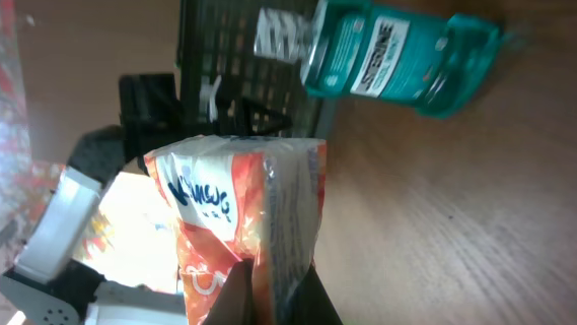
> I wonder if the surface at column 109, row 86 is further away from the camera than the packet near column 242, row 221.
yes
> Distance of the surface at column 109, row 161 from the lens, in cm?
roughly 41.8cm
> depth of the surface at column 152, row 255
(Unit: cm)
roughly 254.3cm
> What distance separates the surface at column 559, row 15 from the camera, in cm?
roughly 20.4cm
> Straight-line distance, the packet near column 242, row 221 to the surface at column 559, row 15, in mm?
roughly 237mm
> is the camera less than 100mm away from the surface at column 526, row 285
no
